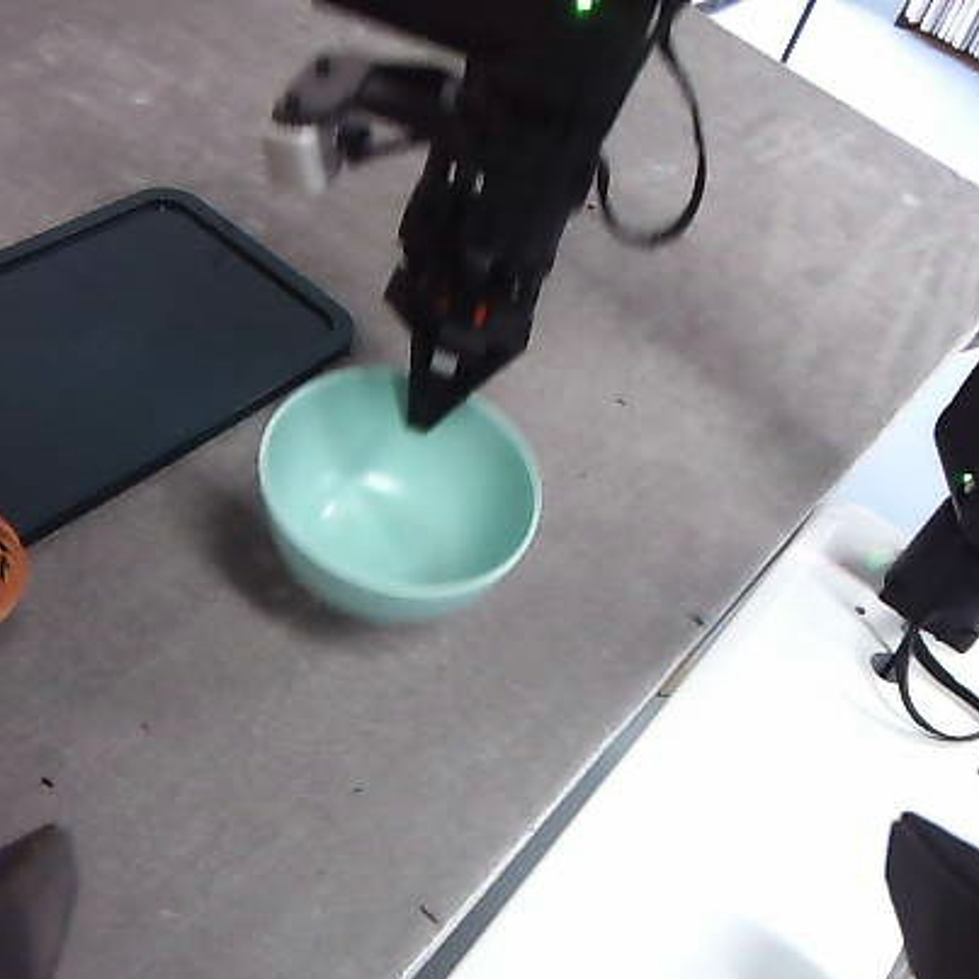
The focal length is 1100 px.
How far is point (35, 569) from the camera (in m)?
0.49
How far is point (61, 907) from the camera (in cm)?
12.2
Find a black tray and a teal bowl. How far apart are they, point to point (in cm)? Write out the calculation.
Black tray: at (59, 365), depth ≈ 56.8 cm
Teal bowl: at (399, 523), depth ≈ 53.8 cm
Offset across the image ≈ 19.5 cm
Depth offset = 56.8 − 53.8 = 3.0 cm
Straight-line distance = √(offset across the image² + depth offset²) = √(19.5² + 3.0²) = 19.7 cm
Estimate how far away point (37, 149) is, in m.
0.68
